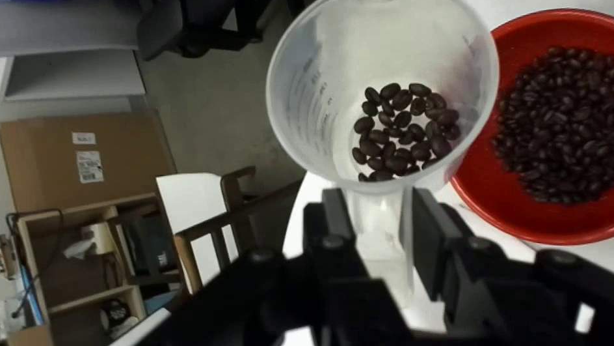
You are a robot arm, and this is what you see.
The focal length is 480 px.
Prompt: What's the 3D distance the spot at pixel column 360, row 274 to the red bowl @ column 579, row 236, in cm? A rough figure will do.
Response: 29 cm

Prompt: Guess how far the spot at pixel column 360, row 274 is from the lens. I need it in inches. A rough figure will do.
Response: 4 in

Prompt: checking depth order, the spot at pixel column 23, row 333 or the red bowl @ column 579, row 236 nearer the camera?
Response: The red bowl @ column 579, row 236

